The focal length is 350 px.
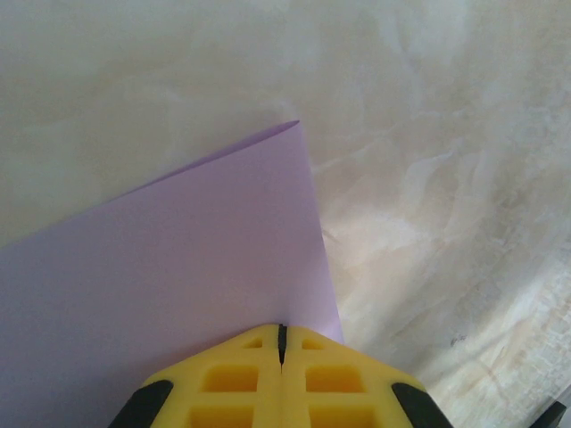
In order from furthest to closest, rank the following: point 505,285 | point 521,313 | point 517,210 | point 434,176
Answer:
point 521,313, point 505,285, point 517,210, point 434,176

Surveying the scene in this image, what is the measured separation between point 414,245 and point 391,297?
0.02 meters

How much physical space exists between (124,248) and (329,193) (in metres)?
0.05

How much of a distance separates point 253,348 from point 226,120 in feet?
0.16

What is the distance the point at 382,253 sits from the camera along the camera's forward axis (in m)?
0.11

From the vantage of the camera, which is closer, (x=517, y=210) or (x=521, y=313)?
(x=517, y=210)

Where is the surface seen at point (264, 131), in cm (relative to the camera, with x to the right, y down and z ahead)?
(-0.3, -1.7, 7.0)

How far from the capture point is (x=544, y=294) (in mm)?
223

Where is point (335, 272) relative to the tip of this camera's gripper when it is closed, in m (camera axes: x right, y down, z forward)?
(0.015, -0.019, 0.005)

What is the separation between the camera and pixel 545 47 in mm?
117

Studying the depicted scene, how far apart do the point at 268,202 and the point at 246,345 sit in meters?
0.03

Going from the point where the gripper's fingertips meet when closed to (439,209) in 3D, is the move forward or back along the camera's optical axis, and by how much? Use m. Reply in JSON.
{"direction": "forward", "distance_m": 0.023}

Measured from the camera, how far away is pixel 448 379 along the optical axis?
18.1 cm

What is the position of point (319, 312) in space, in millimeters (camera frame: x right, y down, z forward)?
(12, 27, 100)

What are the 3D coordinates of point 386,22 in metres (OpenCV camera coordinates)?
(0.024, -0.043, 0.077)

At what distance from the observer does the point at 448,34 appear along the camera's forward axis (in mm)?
89

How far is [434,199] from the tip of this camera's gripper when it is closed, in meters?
0.07

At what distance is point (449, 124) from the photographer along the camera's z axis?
10.3 centimetres

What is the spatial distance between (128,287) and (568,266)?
0.902ft

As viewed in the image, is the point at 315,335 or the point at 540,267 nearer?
the point at 315,335

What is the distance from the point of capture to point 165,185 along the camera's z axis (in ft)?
0.21

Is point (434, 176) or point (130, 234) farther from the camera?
point (434, 176)

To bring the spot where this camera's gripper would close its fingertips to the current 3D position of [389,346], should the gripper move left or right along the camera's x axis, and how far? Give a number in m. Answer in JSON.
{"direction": "right", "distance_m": 0.041}

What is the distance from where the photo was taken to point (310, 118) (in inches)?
2.96

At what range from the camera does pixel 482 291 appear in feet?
0.53

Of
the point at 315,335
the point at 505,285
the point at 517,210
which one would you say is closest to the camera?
the point at 315,335

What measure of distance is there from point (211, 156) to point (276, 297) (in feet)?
0.14
